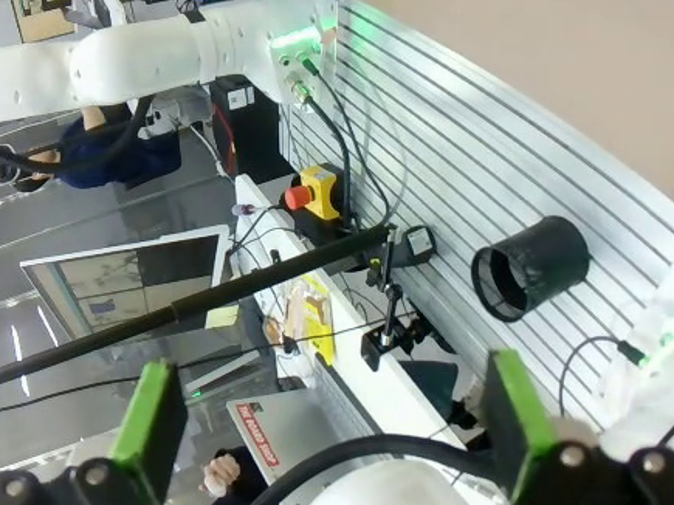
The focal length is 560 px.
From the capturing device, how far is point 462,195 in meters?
0.69

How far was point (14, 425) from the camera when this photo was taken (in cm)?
272.2

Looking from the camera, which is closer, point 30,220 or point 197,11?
point 197,11

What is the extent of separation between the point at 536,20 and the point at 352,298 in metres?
0.65

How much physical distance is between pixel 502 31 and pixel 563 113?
0.239 ft

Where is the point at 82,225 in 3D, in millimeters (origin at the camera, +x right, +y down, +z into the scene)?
(-1912, -191, 3887)

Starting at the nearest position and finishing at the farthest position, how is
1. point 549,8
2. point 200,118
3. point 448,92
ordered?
point 549,8
point 448,92
point 200,118

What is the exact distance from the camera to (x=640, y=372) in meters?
0.45

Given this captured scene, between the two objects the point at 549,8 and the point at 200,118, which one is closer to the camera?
the point at 549,8

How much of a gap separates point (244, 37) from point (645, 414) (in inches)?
28.41

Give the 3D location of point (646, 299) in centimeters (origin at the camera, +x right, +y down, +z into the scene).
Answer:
(30.4, 4.9, 48.7)

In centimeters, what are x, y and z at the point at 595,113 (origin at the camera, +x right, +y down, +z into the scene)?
(16.4, -8.5, 31.7)

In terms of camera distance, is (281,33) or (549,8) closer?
(549,8)

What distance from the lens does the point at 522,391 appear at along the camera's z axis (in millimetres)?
117

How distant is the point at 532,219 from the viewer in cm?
59.8

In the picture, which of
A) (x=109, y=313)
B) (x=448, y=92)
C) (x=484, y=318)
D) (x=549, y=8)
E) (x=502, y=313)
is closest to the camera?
(x=549, y=8)

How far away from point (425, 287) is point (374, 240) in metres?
0.20

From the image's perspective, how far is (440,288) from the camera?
0.81 meters

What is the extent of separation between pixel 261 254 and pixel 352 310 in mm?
287

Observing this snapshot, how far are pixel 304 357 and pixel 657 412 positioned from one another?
81.7cm

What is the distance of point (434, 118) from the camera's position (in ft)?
2.26

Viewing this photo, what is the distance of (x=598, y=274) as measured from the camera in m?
0.53

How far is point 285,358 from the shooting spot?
3.969ft
